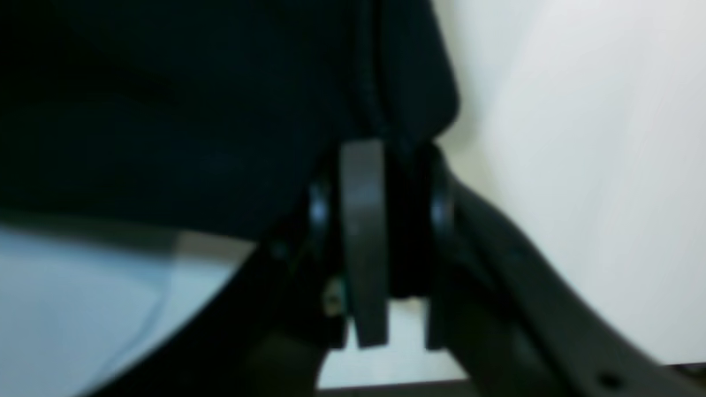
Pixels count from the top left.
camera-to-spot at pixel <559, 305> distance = 6.7 centimeters
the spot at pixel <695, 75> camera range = 21.7 centimeters
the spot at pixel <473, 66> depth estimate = 18.2 centimeters
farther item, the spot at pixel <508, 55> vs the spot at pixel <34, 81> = the spot at pixel <508, 55>
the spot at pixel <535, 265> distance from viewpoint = 7.6 centimeters
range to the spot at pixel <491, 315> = 7.3 centimeters
